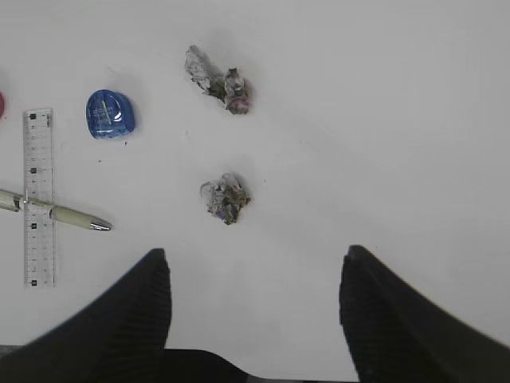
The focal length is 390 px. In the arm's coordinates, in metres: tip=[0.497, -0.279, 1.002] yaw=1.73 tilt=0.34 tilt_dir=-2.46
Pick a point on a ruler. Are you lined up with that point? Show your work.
Ruler: at (37, 120)
Going straight down, the gripper lands at: (291, 174)
Offset right in the image ≈ -0.234 m
Offset up in the image ≈ 0.045 m
Image right, in the arm's axes = (cos(yaw), sin(yaw)) = (cos(1.73), sin(1.73)) = (-0.159, 0.987)
Image up, in the arm's axes = (-sin(yaw), cos(yaw)) = (-0.987, -0.159)
Move = offset right × image right + offset up × image up = -0.234 × (-0.159, 0.987) + 0.045 × (-0.987, -0.159) = (-0.007, -0.238) m
Target = tip + move = (0.497, -0.279) + (-0.007, -0.238) = (0.490, -0.517) m
Length of the move = √((-0.007)² + (-0.238)²) = 0.238 m
Lined up (within 0.02 m)? 0.238 ≥ 0.02, so no
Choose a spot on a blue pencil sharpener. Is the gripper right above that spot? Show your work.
Blue pencil sharpener: at (110, 116)
Going straight down, the gripper lands at: (291, 174)
Offset right in the image ≈ -0.154 m
Offset up in the image ≈ 0.048 m
Image right, in the arm's axes = (cos(yaw), sin(yaw)) = (cos(1.73), sin(1.73)) = (-0.159, 0.987)
Image up, in the arm's axes = (-sin(yaw), cos(yaw)) = (-0.987, -0.159)
Move = offset right × image right + offset up × image up = -0.154 × (-0.159, 0.987) + 0.048 × (-0.987, -0.159) = (-0.023, -0.160) m
Target = tip + move = (0.497, -0.279) + (-0.023, -0.160) = (0.474, -0.439) m
Length of the move = √((-0.023)² + (-0.160)²) = 0.162 m
Lined up (within 0.02 m)? 0.162 ≥ 0.02, so no
